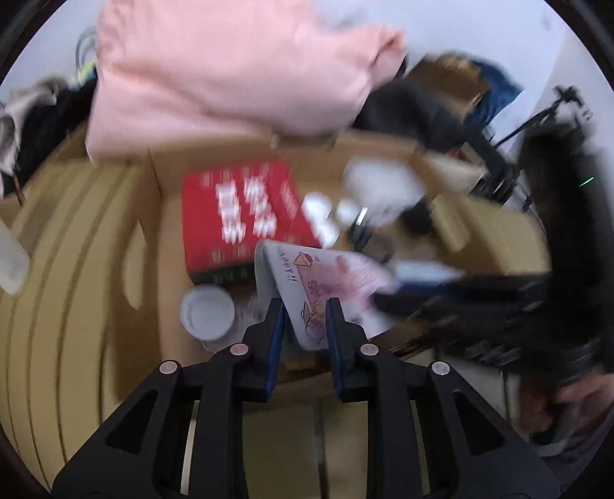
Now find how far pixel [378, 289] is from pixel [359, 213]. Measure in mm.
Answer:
~104 mm
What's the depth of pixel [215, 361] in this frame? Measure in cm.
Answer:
~6.7 cm
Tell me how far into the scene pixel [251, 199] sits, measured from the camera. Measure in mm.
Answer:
~195 mm
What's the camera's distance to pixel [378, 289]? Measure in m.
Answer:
~0.156 m
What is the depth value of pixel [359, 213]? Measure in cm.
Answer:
~23.9 cm
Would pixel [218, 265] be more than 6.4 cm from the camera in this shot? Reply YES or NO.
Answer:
YES
